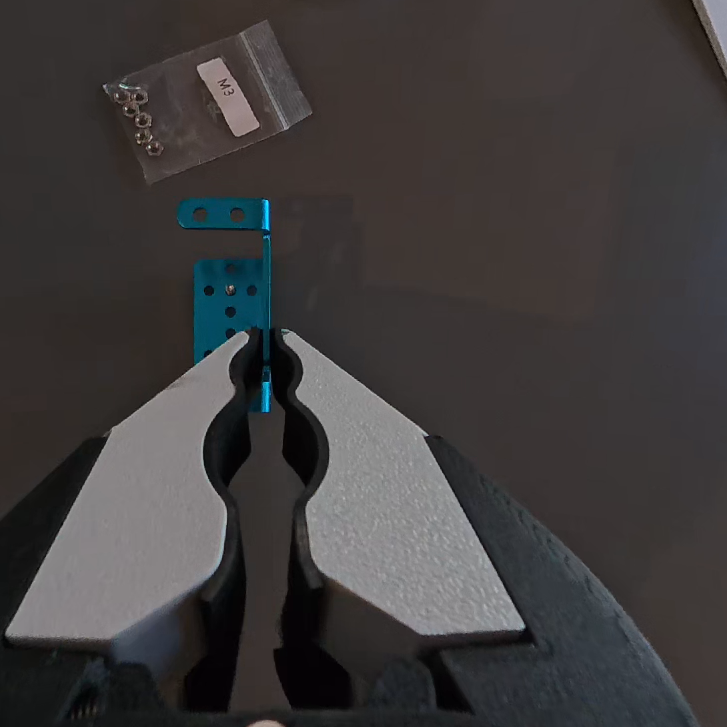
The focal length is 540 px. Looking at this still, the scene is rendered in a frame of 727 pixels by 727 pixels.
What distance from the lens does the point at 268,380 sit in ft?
0.454

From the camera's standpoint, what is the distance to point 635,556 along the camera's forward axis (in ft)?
0.661

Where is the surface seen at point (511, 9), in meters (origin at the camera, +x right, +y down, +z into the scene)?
(0.054, -0.136, 0.227)

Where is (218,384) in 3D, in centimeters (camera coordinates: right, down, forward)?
(-3.1, 0.5, 10.6)

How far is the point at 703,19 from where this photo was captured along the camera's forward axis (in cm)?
24.9

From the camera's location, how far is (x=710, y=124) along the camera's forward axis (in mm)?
242

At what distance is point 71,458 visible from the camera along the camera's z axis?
8.3 cm

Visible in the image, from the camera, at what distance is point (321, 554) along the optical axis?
7.3 centimetres

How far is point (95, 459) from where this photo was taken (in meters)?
0.084

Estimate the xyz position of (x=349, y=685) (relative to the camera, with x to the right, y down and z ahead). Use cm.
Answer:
(-0.6, 10.2, 16.6)

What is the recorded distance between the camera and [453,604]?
2.75 inches

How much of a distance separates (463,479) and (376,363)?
10.1 cm

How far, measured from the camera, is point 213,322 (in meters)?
0.163
